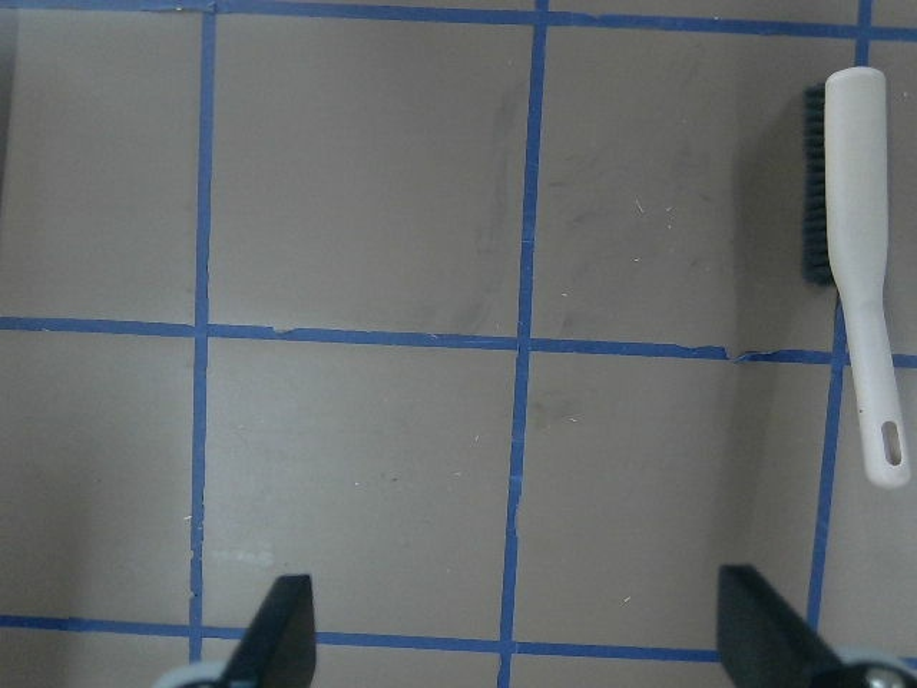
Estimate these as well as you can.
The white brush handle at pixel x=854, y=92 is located 17.1 inches from the end effector's fingertips.
